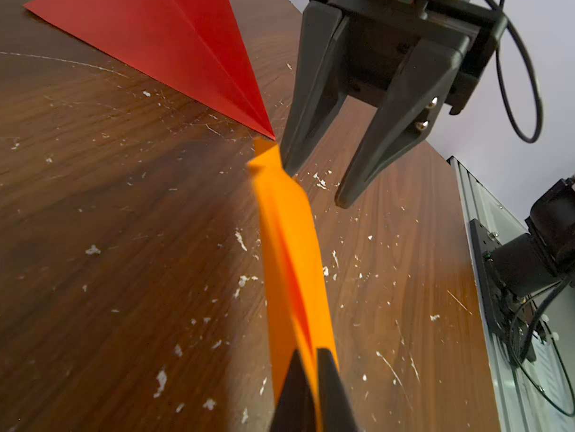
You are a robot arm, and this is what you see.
The sideways and vertical offset from the gripper's axis to the red paper at (142, 1) is 149mm left and 88mm up.
The red paper at (142, 1) sits 284mm from the camera.
